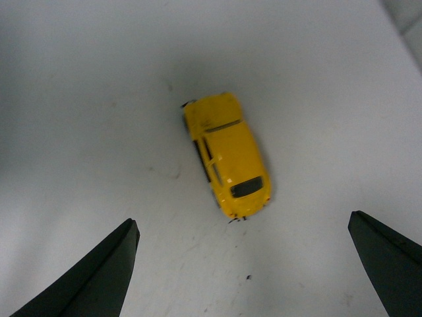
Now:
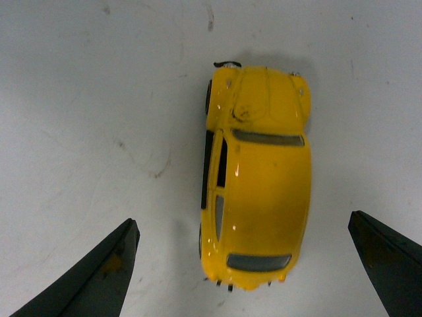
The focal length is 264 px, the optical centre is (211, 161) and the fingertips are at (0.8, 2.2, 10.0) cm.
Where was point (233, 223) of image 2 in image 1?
[225, 170]
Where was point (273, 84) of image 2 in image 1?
[215, 102]
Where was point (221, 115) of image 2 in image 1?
[197, 127]
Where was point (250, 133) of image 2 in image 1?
[214, 128]
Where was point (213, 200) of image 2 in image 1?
[211, 168]
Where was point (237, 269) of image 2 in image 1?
[239, 196]
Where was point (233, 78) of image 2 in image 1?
[194, 108]
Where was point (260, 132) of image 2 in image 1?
[218, 125]
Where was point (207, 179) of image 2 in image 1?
[204, 164]
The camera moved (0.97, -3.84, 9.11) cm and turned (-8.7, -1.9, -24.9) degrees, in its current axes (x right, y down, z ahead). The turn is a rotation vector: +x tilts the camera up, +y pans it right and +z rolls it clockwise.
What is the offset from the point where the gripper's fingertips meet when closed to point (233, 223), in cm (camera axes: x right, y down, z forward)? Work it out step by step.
In image 1: (225, 170)
Lens distortion: small
With the camera's turn undone = (225, 170) rotated by (8.7, 1.9, 24.9) degrees = (237, 138)
Shift in y = 138 - 223 = -85 px
Pixels from centre = 138 - 161 = -23 px
Depth = (focal length · move down - pixels from centre · move ahead) / shift = (264 · (-3.84) - (-23) · 9.11) / (-85) = (-1013.76 - (-209.53)) / (-85) = -804.23 / (-85) = 9.5 cm
Right of the camera = (x - centre x) · depth / focal length = (233 - 211) · 9.5 / 264 = 0.8 cm
Down from the camera = (y - centre y) · depth / focal length = (223 - 161) · 9.5 / 264 = 2.2 cm
Offset = (right, down, depth) - fingertips = (0.8, 2.2, 9.5) - (0.8, 2.2, 10.0) = (0.0, 0.0, -0.5) cm
Would the fingertips close on that exact spot? yes
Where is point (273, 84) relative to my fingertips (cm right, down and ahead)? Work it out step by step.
In image 1: (215, 102)
Lens distortion: small
With the camera's turn undone = (215, 102) rotated by (8.7, 1.9, 24.9) degrees = (258, 69)
Shift in x = 258 - 273 = -15 px
Pixels from centre = 258 - 211 = 47 px
Depth = (focal length · move right - pixels from centre · move ahead) / shift = (264 · 0.97 - 47 · 9.11) / (-15) = (256.08 - 428.17) / (-15) = -172.09 / (-15) = 11.5 cm
Right of the camera = (x - centre x) · depth / focal length = (273 - 211) · 11.5 / 264 = 2.7 cm
Down from the camera = (y - centre y) · depth / focal length = (84 - 161) · 11.5 / 264 = -3.4 cm
Offset = (right, down, depth) - fingertips = (2.7, -3.4, 11.5) - (0.8, 2.2, 10.0) = (1.9, -5.6, 1.5) cm
Would the fingertips close on that exact spot? no
